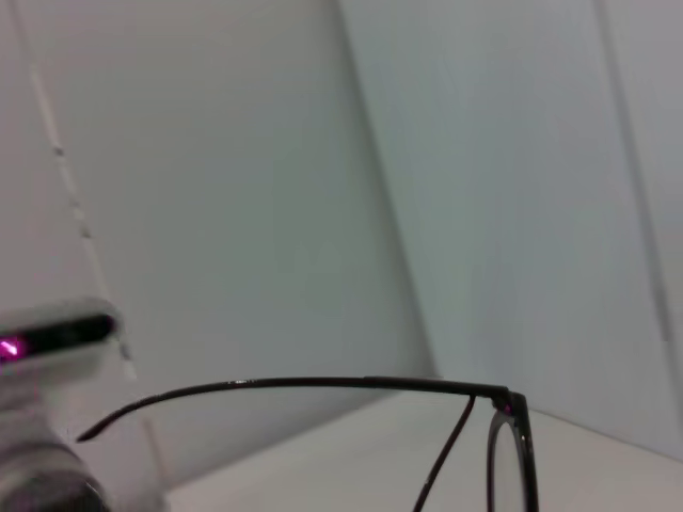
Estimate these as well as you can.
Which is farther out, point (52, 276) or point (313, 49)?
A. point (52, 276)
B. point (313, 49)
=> B.
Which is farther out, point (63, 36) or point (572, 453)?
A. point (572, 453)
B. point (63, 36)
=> B.
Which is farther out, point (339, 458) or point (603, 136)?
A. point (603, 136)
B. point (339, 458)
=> B.
